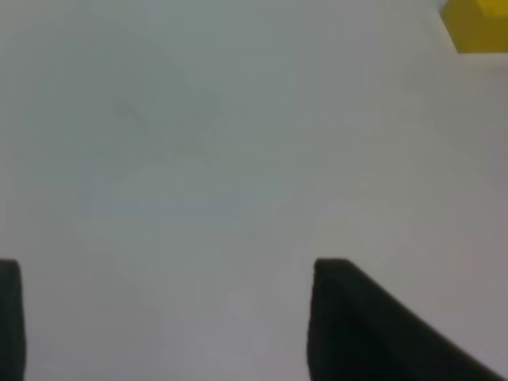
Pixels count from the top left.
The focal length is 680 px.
The gripper tips — how far from the yellow block? Report lengths in cm. A rough figure will do. Just the number.
Answer: 42
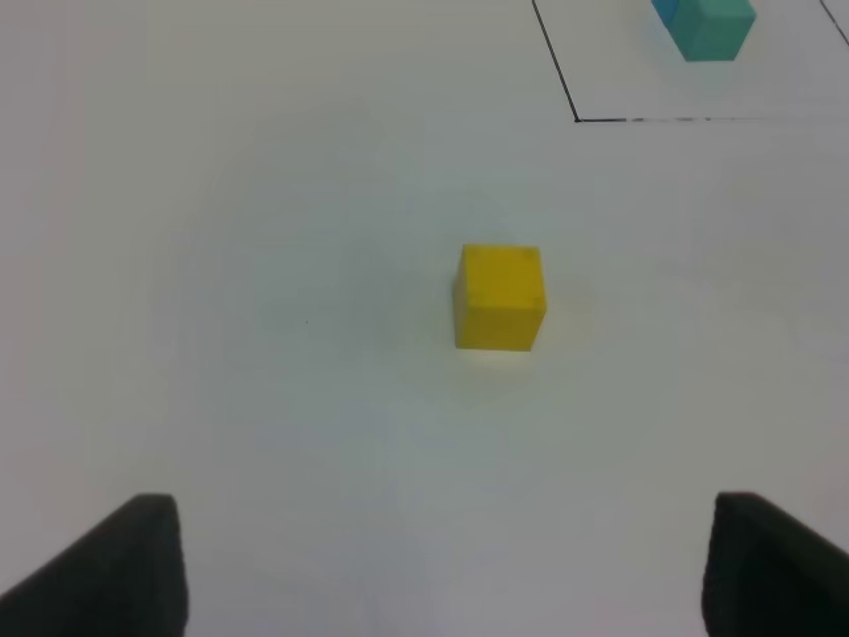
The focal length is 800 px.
The gripper tips — how far from the yellow cube? Report lengths in cm. A rough figure will do. Just the number.
Answer: 27
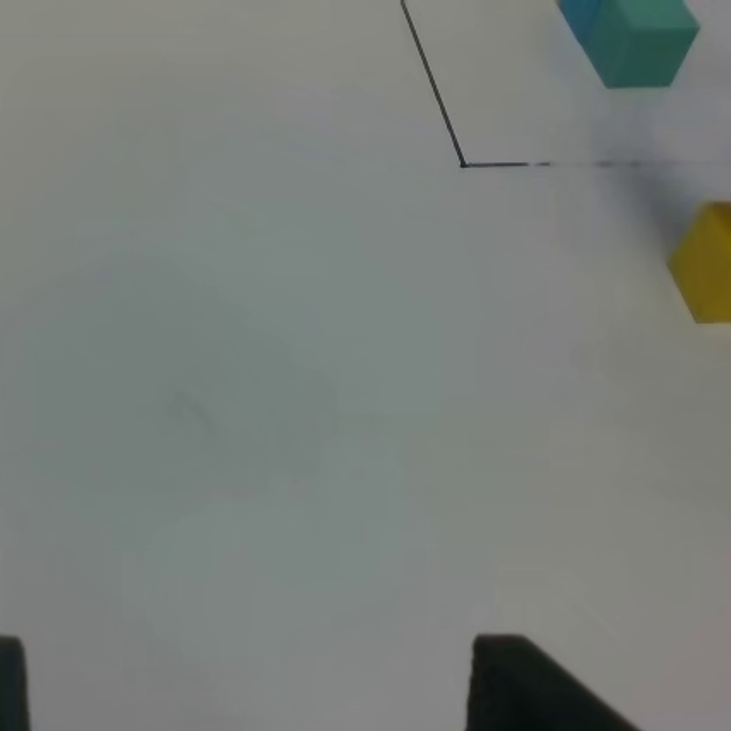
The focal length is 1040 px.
The gripper tips — how far from the yellow cube? Report lengths in cm. A rough figure will do. Just the number.
Answer: 42
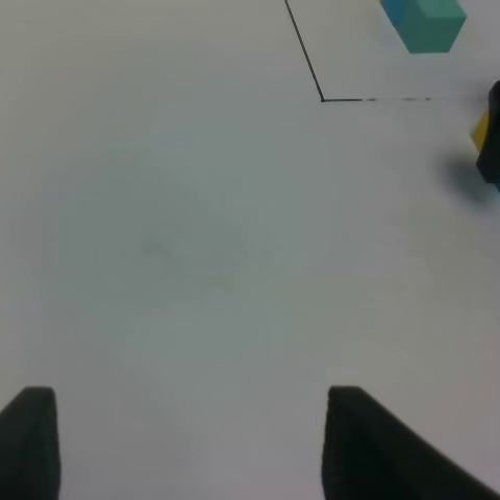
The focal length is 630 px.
The gripper tips — how far from the yellow block? Report lengths in cm. A rough figure will do. Just the number.
Answer: 43
